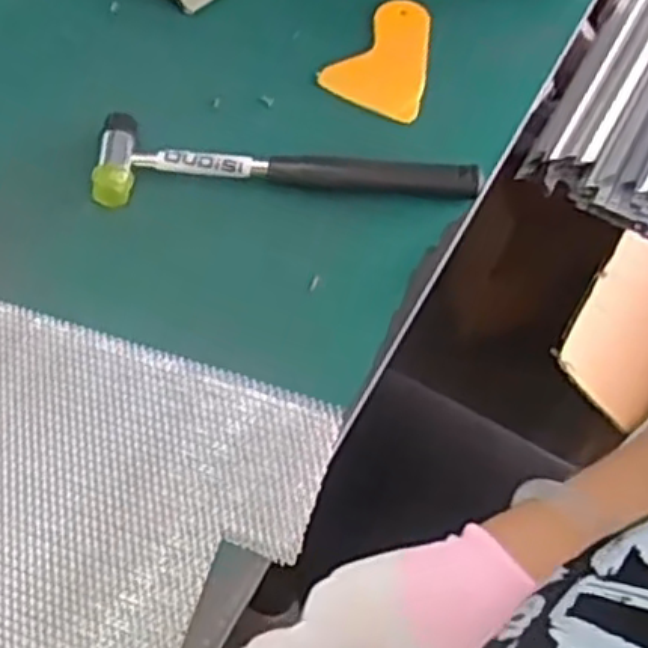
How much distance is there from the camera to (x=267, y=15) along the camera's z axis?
664mm

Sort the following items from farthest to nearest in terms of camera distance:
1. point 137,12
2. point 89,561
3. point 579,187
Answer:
point 579,187, point 137,12, point 89,561

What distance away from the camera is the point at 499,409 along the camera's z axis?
4.223 feet

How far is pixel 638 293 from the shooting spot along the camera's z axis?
93.1 centimetres

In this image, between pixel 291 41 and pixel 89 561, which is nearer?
pixel 89 561

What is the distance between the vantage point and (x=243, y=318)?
615 mm

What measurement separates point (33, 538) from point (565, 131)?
569 millimetres

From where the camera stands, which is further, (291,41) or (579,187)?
(579,187)

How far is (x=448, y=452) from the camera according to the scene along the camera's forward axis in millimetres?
649

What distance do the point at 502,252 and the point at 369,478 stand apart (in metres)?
0.618

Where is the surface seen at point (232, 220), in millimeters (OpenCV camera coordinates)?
(-61, -67, 588)

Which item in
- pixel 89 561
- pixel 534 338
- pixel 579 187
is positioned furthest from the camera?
pixel 534 338

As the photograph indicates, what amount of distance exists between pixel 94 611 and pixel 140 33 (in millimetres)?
405

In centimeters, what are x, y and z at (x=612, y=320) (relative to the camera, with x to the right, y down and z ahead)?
(27.3, -0.1, 92.8)

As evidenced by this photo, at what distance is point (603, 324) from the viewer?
3.054 ft

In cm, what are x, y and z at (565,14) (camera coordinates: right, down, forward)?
(17.1, -22.4, 70.5)

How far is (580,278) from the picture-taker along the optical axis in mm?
1197

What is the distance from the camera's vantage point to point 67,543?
463 mm

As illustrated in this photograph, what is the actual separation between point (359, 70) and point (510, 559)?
0.351 meters

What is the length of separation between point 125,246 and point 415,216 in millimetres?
189

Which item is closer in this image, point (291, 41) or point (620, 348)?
point (291, 41)

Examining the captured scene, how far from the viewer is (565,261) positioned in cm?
118.7

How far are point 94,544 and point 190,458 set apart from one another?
0.234 ft
